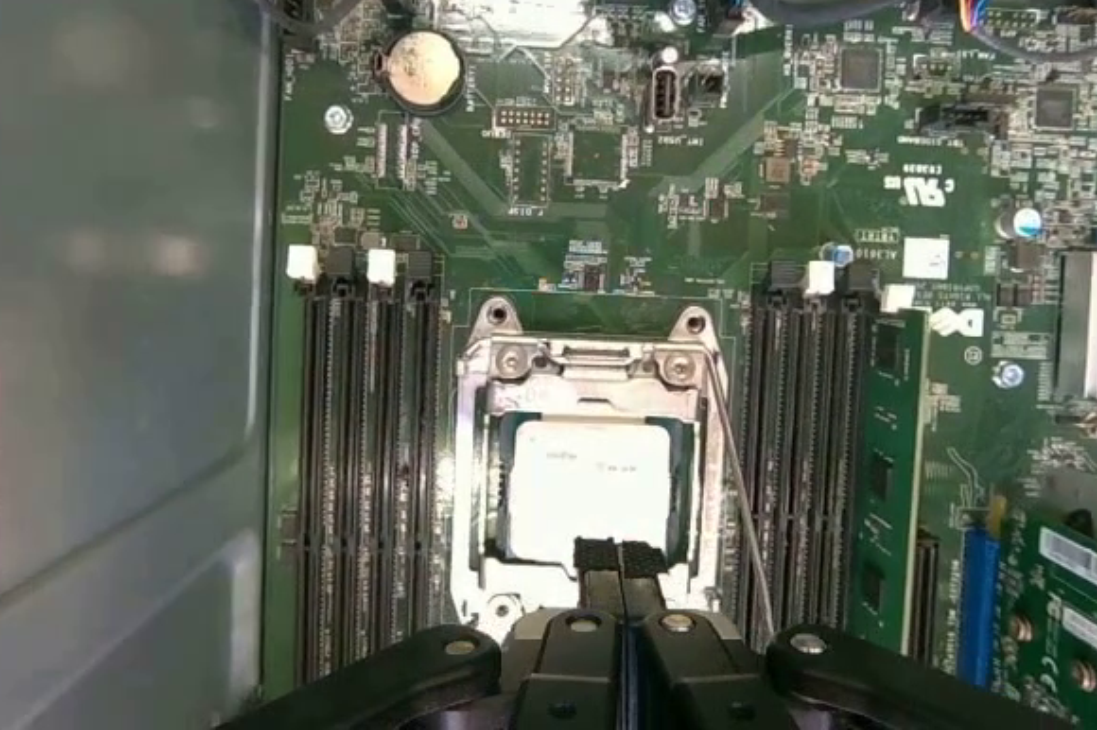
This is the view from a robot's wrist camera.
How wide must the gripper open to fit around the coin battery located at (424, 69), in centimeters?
About 2.1 cm.

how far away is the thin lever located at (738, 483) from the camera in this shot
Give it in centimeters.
Roughly 21.5 cm.

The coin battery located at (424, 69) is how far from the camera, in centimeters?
Estimated at 20.5 cm.

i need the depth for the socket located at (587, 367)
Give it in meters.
The socket located at (587, 367) sits about 0.210 m away.

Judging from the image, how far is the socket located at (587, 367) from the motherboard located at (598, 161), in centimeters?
approx 5.9 cm

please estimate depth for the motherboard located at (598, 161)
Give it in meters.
I'd say 0.214 m.

